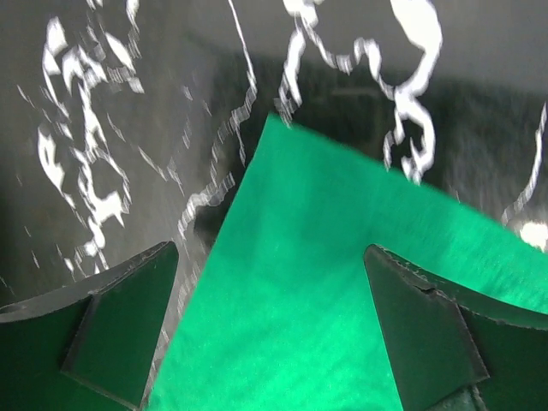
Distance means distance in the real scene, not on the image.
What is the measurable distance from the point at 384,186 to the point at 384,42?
0.188 feet

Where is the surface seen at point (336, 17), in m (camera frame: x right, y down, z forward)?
(0.024, -0.075, 0.130)

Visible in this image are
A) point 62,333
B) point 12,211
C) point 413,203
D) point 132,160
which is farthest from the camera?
point 12,211

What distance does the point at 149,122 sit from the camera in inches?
6.16

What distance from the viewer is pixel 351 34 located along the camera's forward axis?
5.14 inches

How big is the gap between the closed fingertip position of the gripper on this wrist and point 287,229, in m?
0.015

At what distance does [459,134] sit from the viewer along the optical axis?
5.23 inches

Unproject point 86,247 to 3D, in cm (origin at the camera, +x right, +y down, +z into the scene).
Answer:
(-10.4, 2.1, 18.2)

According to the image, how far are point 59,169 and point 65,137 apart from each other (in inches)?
0.69

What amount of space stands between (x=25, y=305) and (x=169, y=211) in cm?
9.3

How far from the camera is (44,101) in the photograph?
0.164 metres

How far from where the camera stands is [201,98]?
149 millimetres

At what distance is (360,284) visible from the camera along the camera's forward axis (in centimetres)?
15.7

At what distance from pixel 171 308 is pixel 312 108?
0.128m

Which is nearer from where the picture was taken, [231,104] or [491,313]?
[491,313]

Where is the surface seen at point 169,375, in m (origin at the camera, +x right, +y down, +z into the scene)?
(-0.062, 0.098, 0.194)

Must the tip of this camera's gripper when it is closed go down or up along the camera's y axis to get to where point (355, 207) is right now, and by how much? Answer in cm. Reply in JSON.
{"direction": "up", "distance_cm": 2.0}

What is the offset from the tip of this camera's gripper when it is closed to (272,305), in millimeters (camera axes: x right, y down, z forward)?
(1, 30, 20)

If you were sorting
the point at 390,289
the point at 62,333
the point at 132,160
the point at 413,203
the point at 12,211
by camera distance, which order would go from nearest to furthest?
the point at 62,333 → the point at 390,289 → the point at 413,203 → the point at 132,160 → the point at 12,211

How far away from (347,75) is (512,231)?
9.5cm

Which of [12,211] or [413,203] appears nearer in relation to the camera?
[413,203]

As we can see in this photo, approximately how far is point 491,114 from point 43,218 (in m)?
0.223

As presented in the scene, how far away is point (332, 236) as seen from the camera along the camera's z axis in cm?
15.4

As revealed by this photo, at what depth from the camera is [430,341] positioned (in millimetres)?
89

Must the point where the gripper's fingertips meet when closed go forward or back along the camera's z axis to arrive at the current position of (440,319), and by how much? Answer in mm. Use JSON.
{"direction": "back", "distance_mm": 65}

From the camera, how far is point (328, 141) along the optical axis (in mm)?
143

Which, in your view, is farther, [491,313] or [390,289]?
[390,289]
